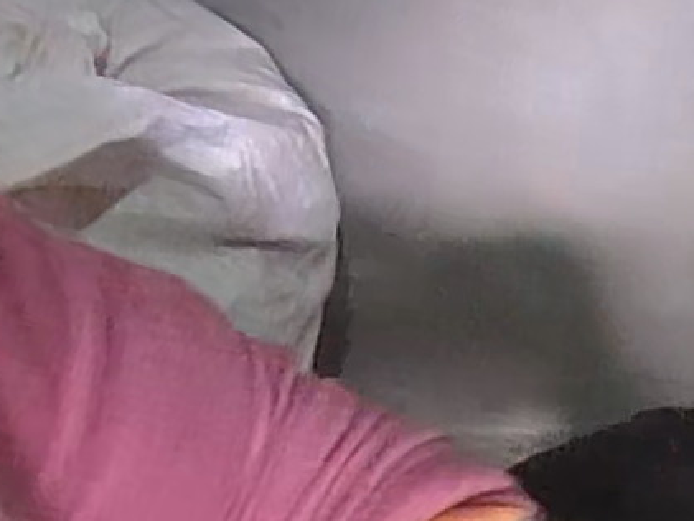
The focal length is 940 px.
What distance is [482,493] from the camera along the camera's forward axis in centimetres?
29.7

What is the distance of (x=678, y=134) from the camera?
628 mm

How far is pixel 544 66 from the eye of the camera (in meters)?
0.60

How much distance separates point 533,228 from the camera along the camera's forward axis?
2.357ft

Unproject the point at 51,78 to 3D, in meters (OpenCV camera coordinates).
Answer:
(-0.130, -0.087, 0.481)

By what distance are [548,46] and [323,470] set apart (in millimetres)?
371

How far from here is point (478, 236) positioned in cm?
73.3

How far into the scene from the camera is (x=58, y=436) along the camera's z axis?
0.839 feet

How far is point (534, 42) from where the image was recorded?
59.1cm

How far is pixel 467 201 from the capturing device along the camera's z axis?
2.337ft

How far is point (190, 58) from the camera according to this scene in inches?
23.48

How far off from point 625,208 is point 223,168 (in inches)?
12.81

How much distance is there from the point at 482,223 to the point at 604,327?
5.31 inches

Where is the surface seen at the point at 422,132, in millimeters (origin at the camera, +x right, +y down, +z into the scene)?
(54, -91, 675)

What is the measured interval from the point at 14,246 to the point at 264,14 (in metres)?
0.40

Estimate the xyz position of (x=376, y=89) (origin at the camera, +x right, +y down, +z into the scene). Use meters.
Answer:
(0.021, -0.117, 0.655)
